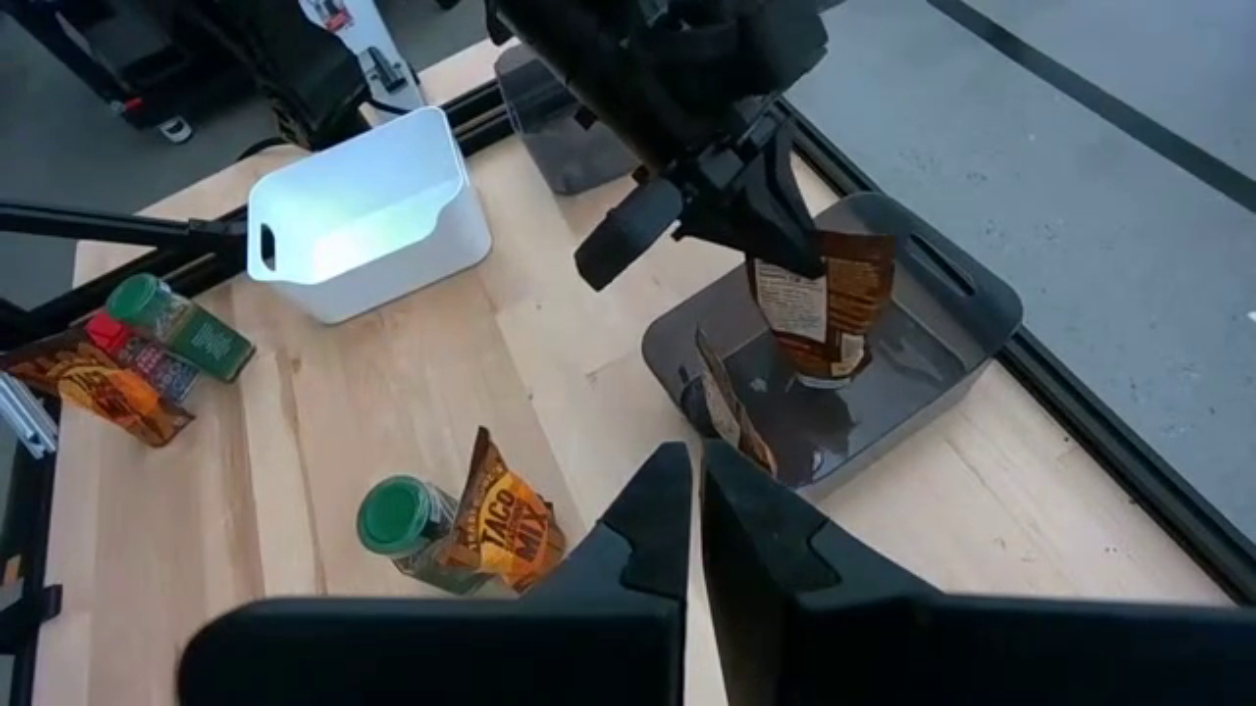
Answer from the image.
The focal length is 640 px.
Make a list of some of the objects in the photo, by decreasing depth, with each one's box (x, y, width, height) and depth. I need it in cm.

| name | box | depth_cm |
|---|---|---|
| green lid spice jar | [106, 275, 149, 107] | 49.6 |
| dark gray plastic bin | [642, 194, 380, 304] | 43.3 |
| orange taco mix packet | [442, 428, 123, 164] | 36.9 |
| green lid spice jar | [357, 477, 134, 117] | 34.7 |

